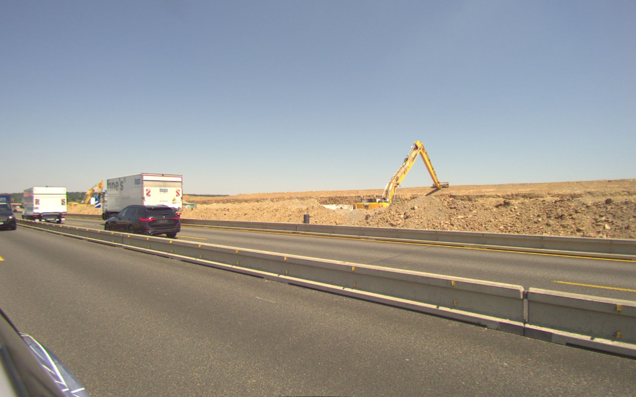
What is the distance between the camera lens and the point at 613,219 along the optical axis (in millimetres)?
12323

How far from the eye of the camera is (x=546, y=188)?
3350 centimetres

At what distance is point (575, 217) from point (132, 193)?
2338 centimetres

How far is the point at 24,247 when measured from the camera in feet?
40.6

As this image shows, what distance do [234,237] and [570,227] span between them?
1378cm

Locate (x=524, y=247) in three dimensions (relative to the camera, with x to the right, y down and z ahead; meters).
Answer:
(6.16, 1.42, 9.62)

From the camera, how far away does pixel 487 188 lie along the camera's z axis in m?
37.4

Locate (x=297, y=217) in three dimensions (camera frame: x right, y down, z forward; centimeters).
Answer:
(-113, 139, 2371)

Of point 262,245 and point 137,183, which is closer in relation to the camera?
point 262,245

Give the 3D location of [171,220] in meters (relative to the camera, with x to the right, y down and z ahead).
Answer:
(-5.43, 0.86, 12.68)

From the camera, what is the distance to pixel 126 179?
70.8ft

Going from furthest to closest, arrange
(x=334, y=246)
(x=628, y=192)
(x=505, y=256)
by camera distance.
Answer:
(x=628, y=192)
(x=334, y=246)
(x=505, y=256)

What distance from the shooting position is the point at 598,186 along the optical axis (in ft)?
101

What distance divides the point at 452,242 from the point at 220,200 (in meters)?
65.3

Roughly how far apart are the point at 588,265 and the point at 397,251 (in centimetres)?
441

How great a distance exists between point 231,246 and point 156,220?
10.5 feet

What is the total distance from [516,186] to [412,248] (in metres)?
31.5

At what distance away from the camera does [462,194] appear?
125ft

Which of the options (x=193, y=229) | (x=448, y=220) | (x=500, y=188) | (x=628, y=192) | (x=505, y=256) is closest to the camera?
(x=505, y=256)

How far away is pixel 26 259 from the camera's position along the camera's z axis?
30.9 ft

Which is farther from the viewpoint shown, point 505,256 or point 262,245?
point 262,245

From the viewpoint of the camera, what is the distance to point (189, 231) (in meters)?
13.1

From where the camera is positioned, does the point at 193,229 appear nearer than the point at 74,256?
No
